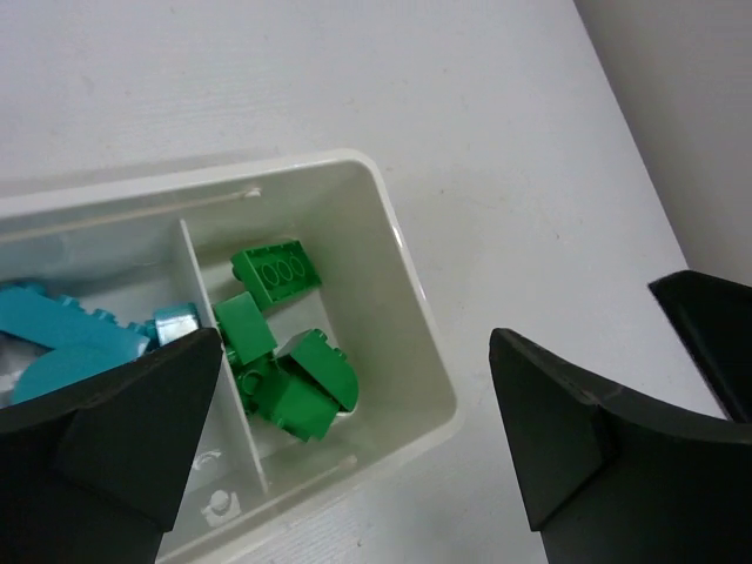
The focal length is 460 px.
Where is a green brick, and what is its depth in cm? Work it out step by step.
Location: (275, 273)
Opposite edges: (262, 247), (288, 298)
Apparent span = √((288 − 262)² + (298 − 247)²) = 57 px
Actual span ≈ 3.2 cm
Depth = focal length × actual span ÷ apparent span = 460 × 3.2 ÷ 57 = 25.8 cm
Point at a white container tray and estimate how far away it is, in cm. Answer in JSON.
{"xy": [134, 247], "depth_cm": 21.2}
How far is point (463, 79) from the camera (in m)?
0.402
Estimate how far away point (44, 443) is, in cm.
7.1
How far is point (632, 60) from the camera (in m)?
0.516
